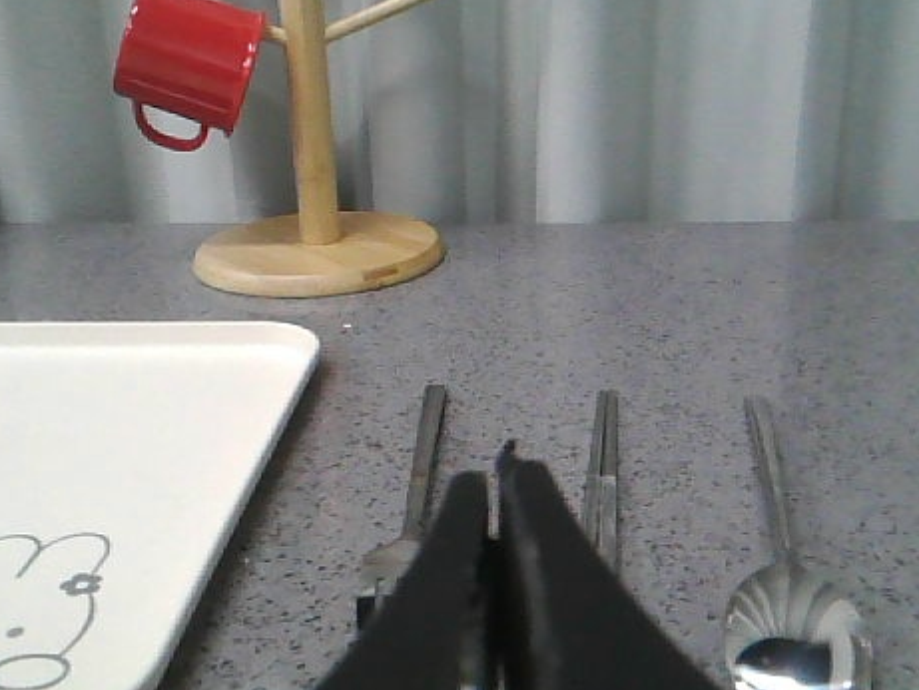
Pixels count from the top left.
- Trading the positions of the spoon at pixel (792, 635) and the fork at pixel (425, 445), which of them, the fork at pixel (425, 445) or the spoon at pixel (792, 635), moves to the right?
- the fork
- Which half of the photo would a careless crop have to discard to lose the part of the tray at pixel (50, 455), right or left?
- left
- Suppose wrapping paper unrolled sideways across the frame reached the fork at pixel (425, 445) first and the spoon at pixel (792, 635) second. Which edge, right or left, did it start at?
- left
